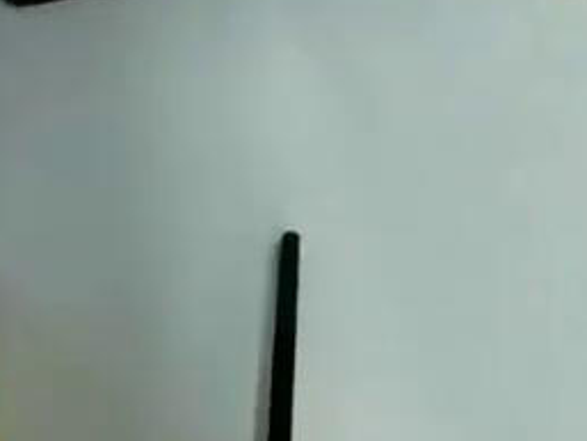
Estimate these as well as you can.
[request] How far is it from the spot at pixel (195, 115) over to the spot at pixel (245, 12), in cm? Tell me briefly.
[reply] The spot at pixel (195, 115) and the spot at pixel (245, 12) are 9.2 centimetres apart.
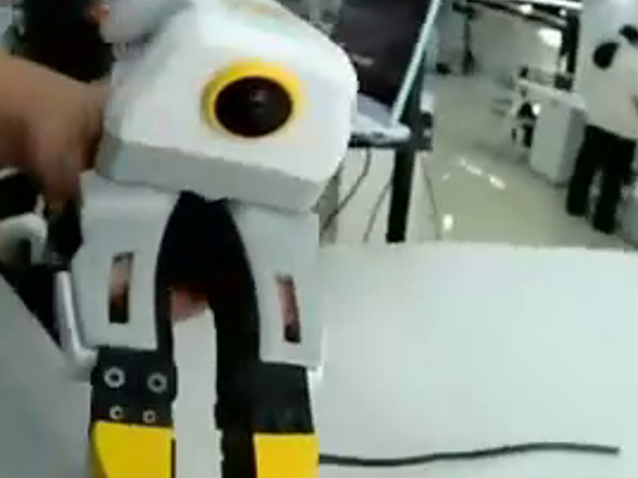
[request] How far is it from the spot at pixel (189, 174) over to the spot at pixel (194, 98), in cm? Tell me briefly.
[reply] The spot at pixel (189, 174) and the spot at pixel (194, 98) are 2.9 centimetres apart.
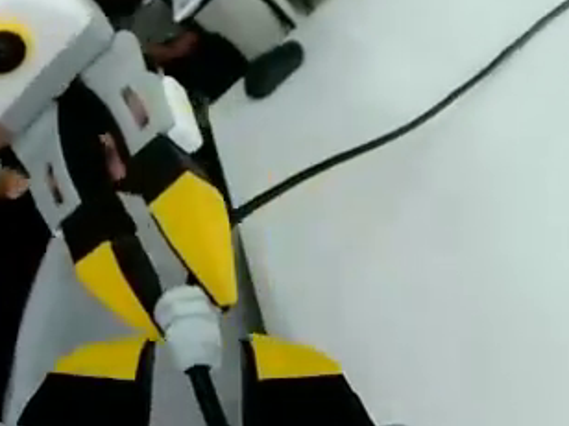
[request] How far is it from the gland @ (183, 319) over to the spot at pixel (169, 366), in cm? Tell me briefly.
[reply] The gland @ (183, 319) and the spot at pixel (169, 366) are 18.7 centimetres apart.
